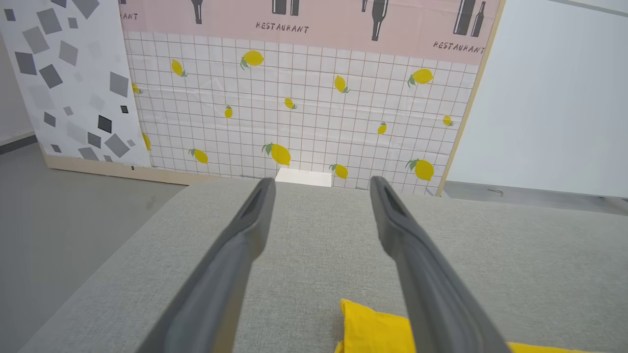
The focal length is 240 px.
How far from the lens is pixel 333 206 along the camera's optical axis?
410 millimetres

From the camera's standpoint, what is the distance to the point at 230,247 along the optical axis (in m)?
0.07

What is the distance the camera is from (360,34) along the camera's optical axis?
2.561ft

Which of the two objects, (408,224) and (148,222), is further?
(148,222)

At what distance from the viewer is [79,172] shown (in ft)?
3.69

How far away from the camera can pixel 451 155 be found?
3.091 ft

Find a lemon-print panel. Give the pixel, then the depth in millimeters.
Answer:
(303,112), 902 millimeters

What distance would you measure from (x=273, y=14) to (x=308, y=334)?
0.86 m

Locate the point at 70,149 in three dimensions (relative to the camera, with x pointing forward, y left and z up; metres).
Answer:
(1.057, 1.125, 0.079)

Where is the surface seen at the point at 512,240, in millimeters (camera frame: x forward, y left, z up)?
(356, -307, -114)

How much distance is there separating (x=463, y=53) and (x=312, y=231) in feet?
2.71

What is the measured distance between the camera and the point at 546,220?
424 mm

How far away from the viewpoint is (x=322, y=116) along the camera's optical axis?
2.968ft

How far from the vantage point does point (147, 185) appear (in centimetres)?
108.2

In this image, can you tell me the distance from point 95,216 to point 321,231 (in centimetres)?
101.4

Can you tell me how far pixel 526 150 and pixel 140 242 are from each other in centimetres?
149.0

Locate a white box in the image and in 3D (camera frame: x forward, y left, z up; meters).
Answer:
(303, 176), at (0.959, 0.037, -0.038)

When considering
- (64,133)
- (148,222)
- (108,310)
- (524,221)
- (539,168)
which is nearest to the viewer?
(108,310)

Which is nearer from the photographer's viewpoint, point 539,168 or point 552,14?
point 552,14
